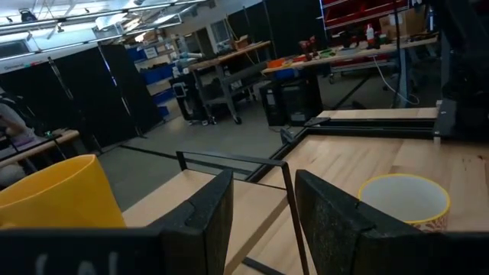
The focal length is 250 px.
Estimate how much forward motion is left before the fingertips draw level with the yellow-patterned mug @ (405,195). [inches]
Still 6.3 in.

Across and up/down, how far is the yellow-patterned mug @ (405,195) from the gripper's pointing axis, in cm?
It's 18.1 cm right and 10.8 cm down in the gripper's frame.

